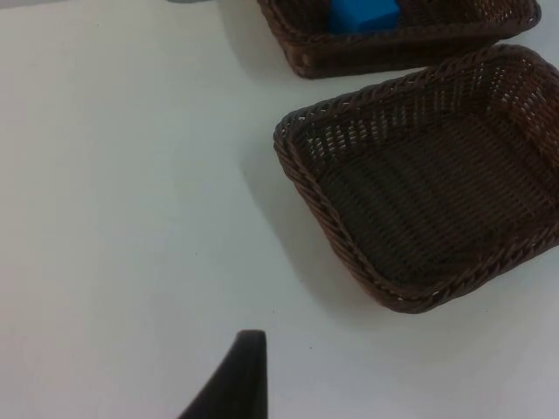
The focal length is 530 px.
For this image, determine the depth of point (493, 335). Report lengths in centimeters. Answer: 42.9
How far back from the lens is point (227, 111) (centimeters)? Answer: 51.9
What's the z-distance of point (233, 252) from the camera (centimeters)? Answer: 43.9
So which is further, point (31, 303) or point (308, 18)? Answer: point (308, 18)
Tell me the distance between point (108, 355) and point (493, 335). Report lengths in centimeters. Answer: 29.5
